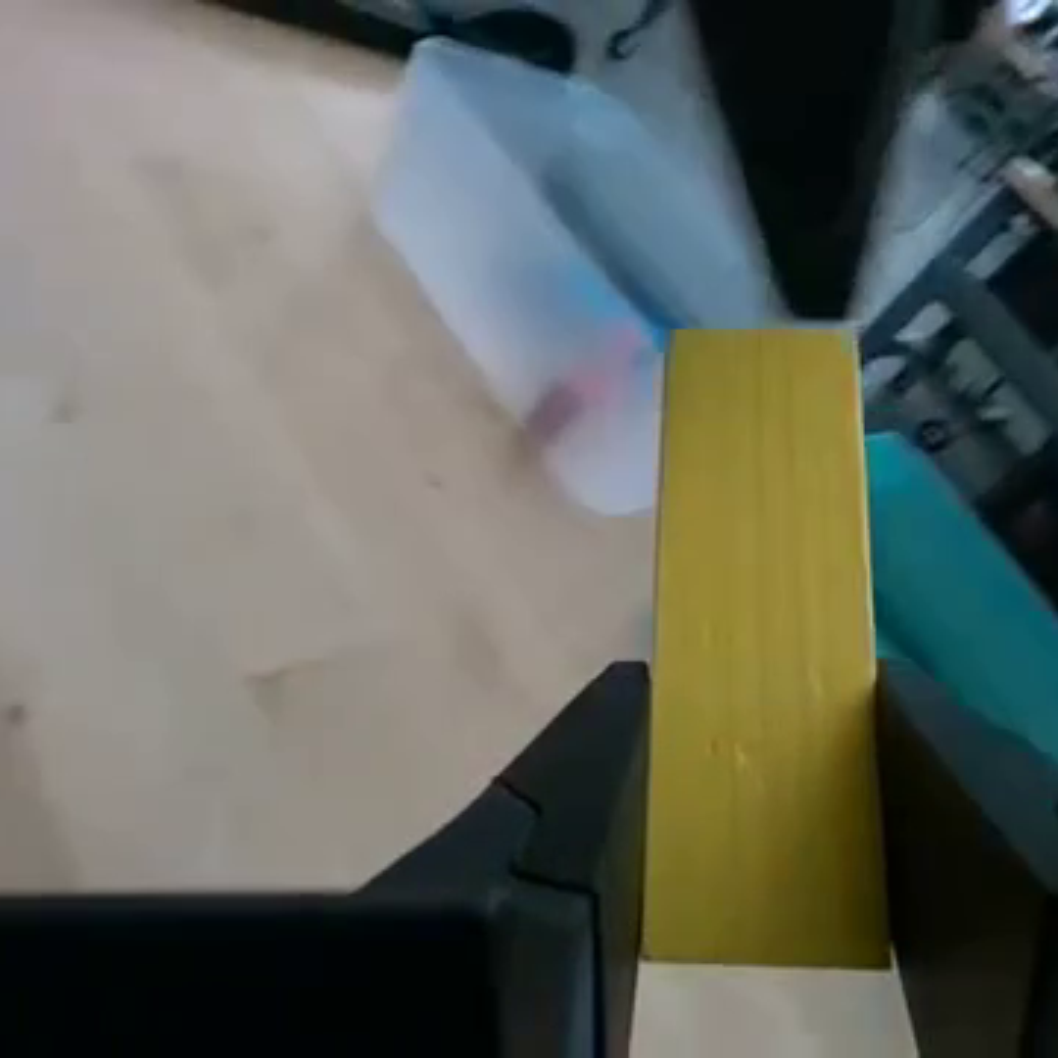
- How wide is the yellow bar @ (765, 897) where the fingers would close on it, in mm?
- About 22 mm.
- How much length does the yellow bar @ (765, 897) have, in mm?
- About 70 mm.
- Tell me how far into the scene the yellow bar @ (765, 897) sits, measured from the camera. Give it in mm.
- About 89 mm.
